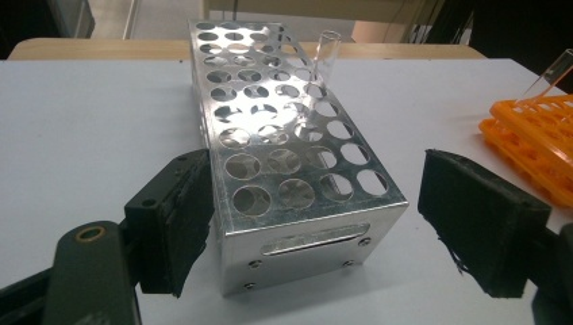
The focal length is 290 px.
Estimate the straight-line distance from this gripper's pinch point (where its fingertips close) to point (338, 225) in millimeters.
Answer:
56

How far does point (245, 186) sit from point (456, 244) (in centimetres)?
9.9

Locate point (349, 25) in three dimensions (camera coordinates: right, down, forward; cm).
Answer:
(52.3, -114.1, 242.7)

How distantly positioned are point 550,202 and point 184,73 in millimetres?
417

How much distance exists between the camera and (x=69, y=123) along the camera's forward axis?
0.267 meters

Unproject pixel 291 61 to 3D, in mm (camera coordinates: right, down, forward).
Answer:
(4, -89, 258)

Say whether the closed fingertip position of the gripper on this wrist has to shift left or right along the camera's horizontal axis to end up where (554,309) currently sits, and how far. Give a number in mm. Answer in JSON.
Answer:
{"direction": "right", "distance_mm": 45}

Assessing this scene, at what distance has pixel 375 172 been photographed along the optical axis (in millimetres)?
175

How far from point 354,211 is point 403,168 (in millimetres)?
163

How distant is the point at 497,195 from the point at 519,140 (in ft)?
1.063

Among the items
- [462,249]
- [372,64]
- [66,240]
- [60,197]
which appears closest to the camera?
[66,240]

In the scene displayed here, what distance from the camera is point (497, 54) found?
1209mm

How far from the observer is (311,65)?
258mm

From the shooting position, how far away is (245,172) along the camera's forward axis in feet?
0.522

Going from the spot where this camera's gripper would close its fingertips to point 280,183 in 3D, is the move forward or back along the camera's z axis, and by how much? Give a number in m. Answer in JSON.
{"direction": "forward", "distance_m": 0.046}

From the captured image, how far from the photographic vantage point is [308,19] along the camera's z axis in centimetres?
239.8

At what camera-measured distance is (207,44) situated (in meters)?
0.258

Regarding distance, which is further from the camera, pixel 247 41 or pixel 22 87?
pixel 22 87

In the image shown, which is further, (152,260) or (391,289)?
(391,289)

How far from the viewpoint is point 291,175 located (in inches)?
6.39

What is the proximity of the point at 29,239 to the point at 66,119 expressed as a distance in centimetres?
12.6

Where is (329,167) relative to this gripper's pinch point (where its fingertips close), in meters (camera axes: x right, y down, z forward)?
(0.015, 0.001, 0.060)

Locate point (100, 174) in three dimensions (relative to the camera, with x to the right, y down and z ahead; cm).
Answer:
(-14.9, 0.9, 23.3)

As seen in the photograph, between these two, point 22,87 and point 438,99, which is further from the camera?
point 438,99

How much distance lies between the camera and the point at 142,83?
0.327 metres

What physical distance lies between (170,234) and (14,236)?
195mm

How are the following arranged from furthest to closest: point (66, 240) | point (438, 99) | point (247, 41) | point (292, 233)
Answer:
point (438, 99), point (247, 41), point (292, 233), point (66, 240)
